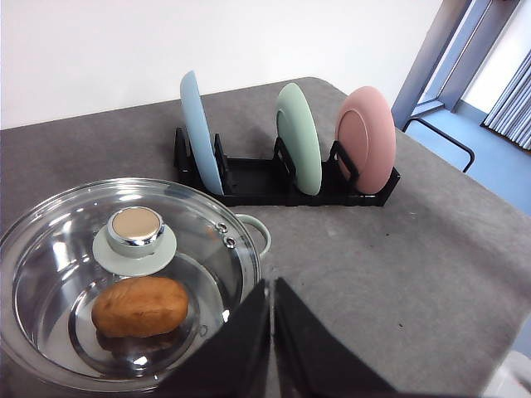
true length of the pink plate near <366, 124> ... 173 mm
the blue plate near <191, 99> width across ... 30 mm
the blue plate near <191, 99> tip-to-tip length ... 179 mm
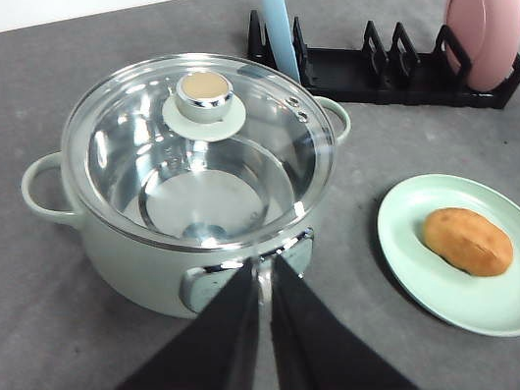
the potato width across ... 63 mm
